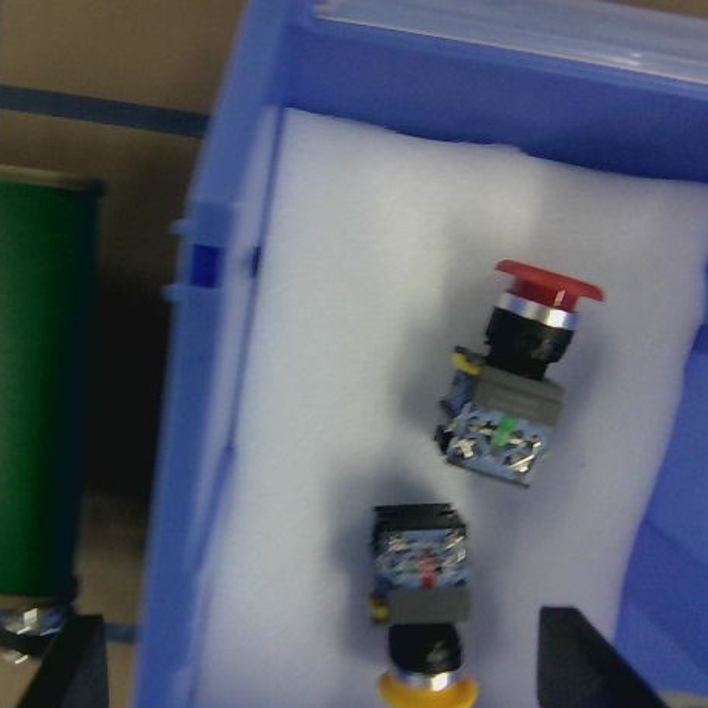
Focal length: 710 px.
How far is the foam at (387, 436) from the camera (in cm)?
31.7
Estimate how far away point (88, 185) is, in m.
0.249
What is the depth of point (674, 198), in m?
0.298
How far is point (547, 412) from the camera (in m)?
0.280
